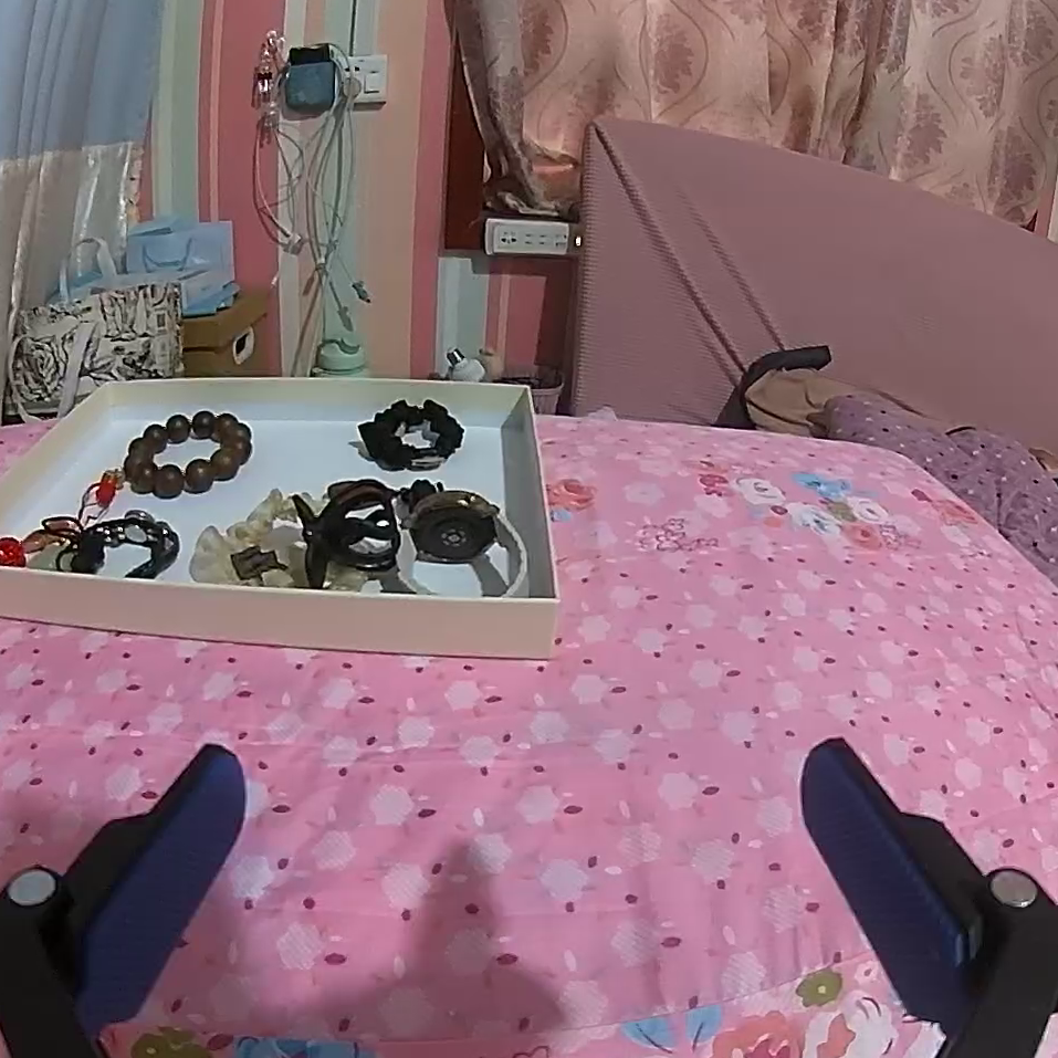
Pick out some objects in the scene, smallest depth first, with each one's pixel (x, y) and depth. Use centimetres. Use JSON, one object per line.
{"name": "brown bead bracelet", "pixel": [142, 471], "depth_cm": 37.6}
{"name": "black hair scrunchie", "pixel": [383, 437], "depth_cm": 43.2}
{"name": "patterned handbag", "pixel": [114, 326], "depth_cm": 72.1}
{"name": "light blue paper bag", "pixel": [201, 255], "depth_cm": 100.0}
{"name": "white power strip", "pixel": [502, 236], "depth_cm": 108.1}

